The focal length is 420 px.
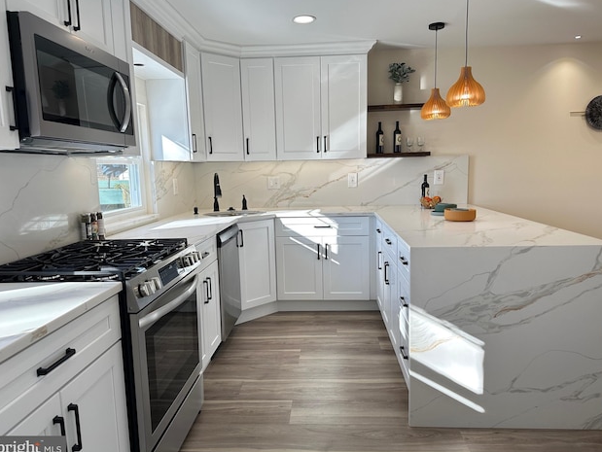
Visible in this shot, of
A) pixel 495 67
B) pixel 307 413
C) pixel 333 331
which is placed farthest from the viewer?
pixel 495 67

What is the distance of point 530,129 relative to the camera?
405cm

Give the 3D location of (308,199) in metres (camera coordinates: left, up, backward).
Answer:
(-0.08, 0.27, -4.25)

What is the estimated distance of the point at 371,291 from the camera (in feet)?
12.4

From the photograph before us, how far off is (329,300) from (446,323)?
188cm

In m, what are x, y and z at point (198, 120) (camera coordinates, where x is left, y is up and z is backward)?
(0.87, 0.90, -3.57)

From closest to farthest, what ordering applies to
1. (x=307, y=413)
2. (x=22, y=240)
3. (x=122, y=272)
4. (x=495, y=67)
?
(x=122, y=272) → (x=22, y=240) → (x=307, y=413) → (x=495, y=67)

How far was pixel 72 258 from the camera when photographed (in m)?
1.83

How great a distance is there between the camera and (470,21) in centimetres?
325

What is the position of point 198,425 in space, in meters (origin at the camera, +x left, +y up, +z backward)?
(0.53, -1.03, -2.16)

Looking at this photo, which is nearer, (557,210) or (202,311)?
(202,311)

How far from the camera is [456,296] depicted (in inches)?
79.7

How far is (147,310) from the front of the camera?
158 centimetres

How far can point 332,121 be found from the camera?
3860mm

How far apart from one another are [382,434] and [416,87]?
3.19 m

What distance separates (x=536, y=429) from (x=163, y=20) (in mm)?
3279

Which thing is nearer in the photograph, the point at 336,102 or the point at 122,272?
the point at 122,272

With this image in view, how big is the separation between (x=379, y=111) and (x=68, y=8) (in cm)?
291

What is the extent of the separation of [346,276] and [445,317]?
5.76ft

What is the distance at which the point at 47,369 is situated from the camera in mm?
1069

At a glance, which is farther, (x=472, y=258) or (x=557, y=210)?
(x=557, y=210)

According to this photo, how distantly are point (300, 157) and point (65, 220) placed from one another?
2.22 m

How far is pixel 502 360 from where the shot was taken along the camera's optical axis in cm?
202
